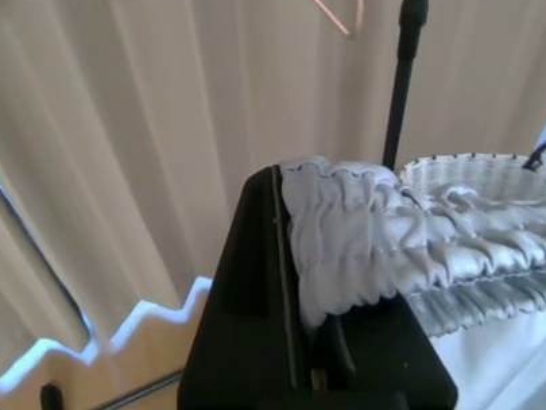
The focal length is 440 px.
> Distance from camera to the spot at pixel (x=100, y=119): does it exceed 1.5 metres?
nope
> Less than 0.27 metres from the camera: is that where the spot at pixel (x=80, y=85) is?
nope
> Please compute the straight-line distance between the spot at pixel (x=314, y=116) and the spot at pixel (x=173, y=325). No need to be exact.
0.65 metres
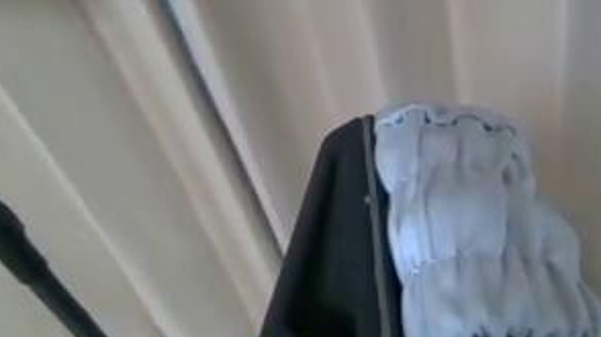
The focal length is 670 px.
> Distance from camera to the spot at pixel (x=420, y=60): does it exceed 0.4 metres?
yep
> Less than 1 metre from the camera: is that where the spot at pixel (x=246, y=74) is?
yep
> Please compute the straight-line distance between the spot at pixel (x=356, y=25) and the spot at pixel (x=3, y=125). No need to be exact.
0.48 metres
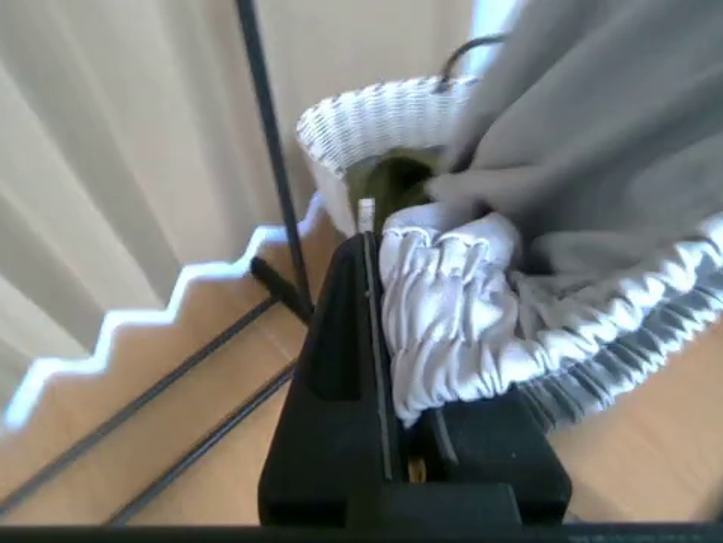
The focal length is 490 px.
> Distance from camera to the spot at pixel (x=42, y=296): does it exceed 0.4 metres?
yep
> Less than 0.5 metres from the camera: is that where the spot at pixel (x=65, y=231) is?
nope
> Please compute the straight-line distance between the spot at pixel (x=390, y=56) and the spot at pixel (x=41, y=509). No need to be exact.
1.09 metres
